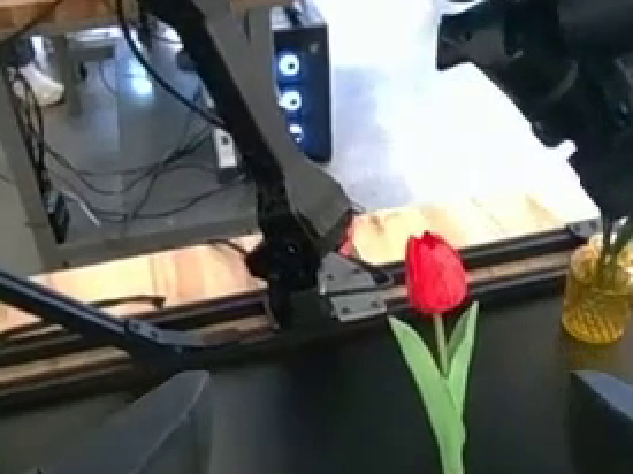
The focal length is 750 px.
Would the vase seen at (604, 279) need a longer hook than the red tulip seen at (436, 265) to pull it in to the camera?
Yes.
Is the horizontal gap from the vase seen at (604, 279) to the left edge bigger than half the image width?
Yes.
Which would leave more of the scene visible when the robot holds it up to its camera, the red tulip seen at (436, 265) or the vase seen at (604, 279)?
The red tulip.
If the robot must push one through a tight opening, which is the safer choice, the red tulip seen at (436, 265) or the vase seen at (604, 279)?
The red tulip.
